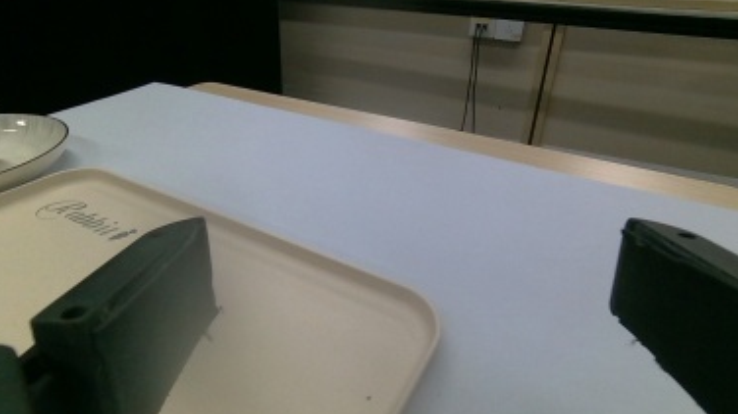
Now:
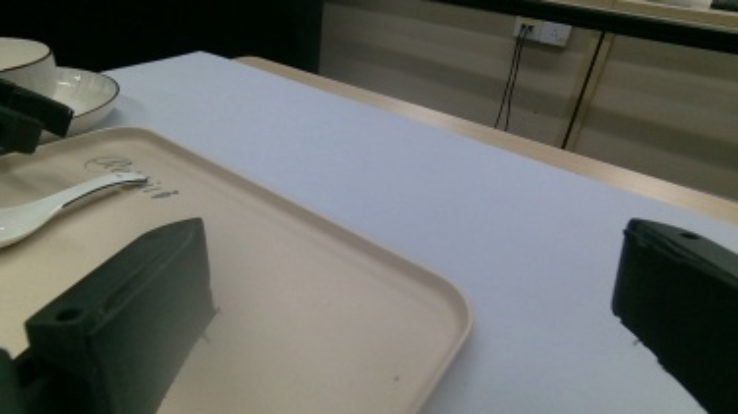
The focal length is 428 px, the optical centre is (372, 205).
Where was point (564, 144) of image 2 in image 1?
[531, 136]
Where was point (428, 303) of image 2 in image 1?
[397, 315]
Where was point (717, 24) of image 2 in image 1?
[661, 8]
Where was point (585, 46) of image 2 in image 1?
[539, 39]
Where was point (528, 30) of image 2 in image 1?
[483, 29]
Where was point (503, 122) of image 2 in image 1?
[469, 121]
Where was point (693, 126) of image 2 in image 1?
[650, 106]
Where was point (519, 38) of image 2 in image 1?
[475, 37]
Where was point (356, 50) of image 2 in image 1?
[317, 64]
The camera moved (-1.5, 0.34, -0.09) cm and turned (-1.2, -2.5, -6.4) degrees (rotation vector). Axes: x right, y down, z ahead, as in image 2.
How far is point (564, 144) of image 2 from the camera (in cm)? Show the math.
Same point in image 1: (531, 136)
Lens distortion: small
Corrected for the turn = (531, 136) rotated by (1.2, 2.5, 6.4) degrees = (561, 145)
Disparity in x = 561 - 564 = -3 px, too small to triangulate
Depth by eye ≈ 143.4 cm
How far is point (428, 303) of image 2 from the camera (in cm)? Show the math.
Same point in image 1: (397, 315)
Lens distortion: small
Corrected for the turn = (397, 315) rotated by (1.2, 2.5, 6.4) degrees = (404, 309)
Disparity in x = 404 - 428 = -24 px
Pixels from centre = 404 - 372 = 32 px
Depth = (focal length * move right - pixels from centre * move ahead) / disparity = (428 * (-1.5) - 32 * (-0.09)) / (-24) = (-642 - (-2.88)) / (-24) = -639.12 / (-24) = 26.6 cm
